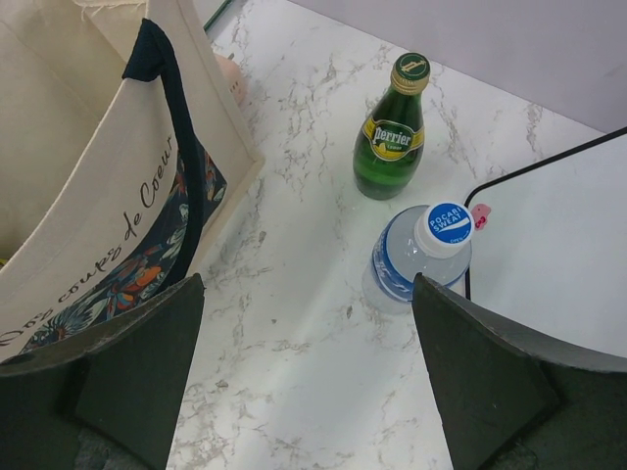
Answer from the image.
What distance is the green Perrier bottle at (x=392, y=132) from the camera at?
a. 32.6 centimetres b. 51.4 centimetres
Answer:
a
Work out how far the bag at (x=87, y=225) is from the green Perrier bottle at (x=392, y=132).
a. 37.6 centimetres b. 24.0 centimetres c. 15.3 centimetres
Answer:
b
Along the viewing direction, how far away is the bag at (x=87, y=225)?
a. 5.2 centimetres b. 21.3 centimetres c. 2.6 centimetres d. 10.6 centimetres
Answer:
b
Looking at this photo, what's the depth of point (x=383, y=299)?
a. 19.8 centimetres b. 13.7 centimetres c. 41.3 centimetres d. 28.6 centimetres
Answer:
c
